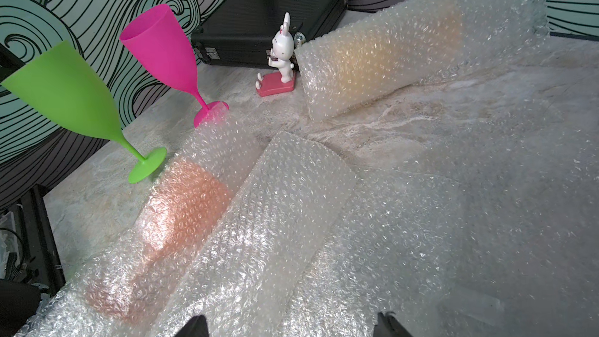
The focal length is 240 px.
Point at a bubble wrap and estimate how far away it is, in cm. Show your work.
Location: (461, 25)
Edges: (301, 78), (542, 1)
Span in pixels = sqrt((542 - 301)^2 + (78 - 1)^2) = 253 px
Physical span: about 31.8 cm
Distance from the camera = focal length * physical span / span in pixels = 240 * 31.8 / 253 = 30.2 cm
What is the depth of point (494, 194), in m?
0.250
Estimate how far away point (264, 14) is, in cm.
49.1
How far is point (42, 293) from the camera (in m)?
0.350
